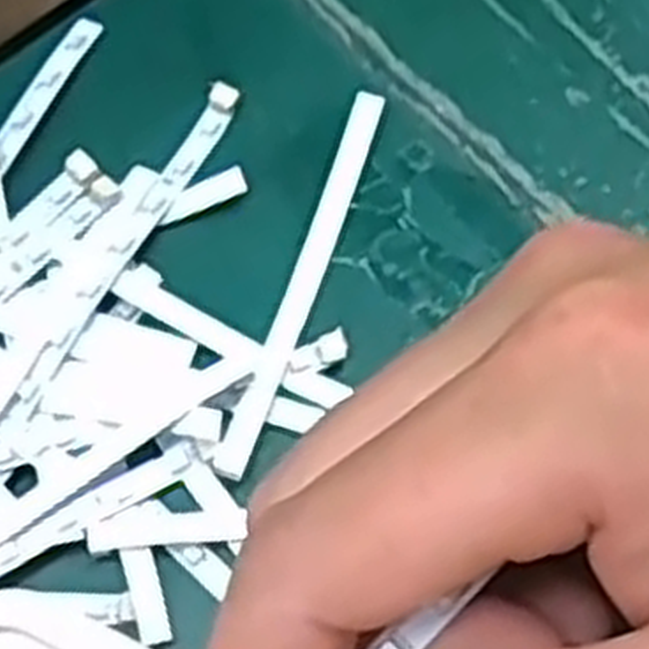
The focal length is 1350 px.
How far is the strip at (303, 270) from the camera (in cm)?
27.0
